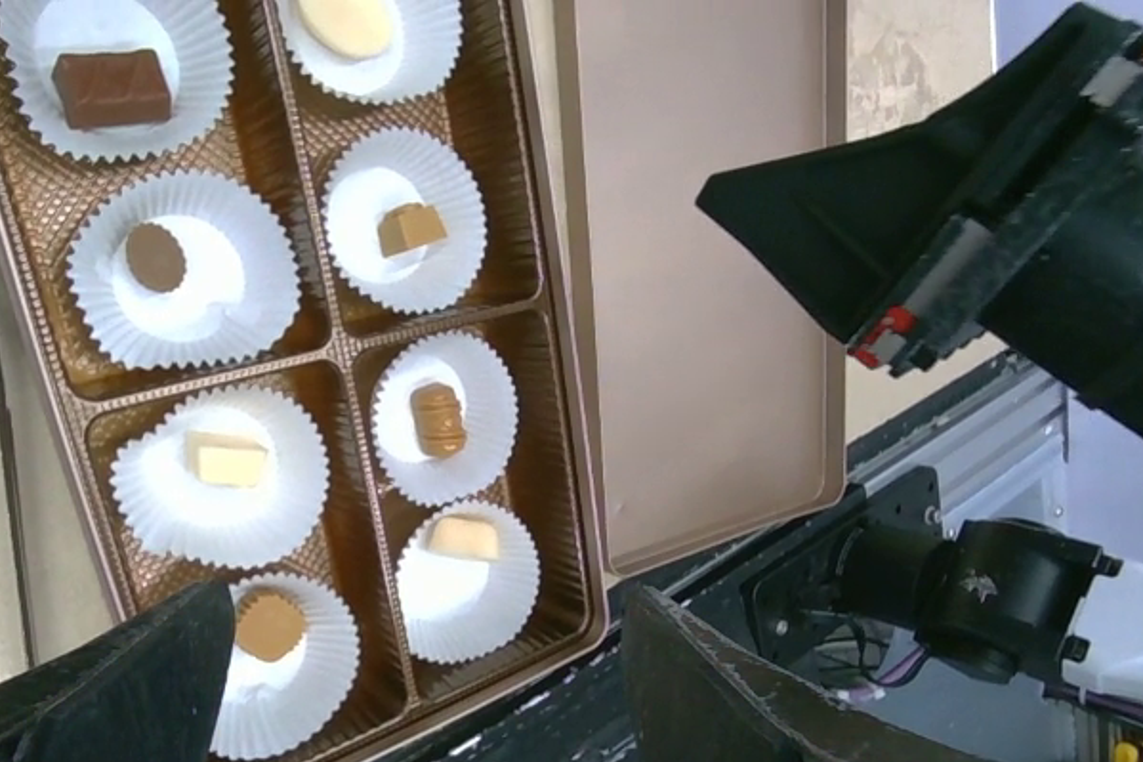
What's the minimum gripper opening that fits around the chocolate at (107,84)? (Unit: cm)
About 2.4 cm.
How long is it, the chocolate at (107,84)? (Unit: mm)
I'd put the chocolate at (107,84) at 36 mm.
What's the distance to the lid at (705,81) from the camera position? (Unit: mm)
The camera is 440 mm from the lid at (705,81).
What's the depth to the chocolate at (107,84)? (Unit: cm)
27.7 cm or so.
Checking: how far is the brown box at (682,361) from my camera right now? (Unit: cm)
Close to 46.2 cm.
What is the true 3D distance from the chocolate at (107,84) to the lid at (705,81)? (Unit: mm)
It's about 309 mm.
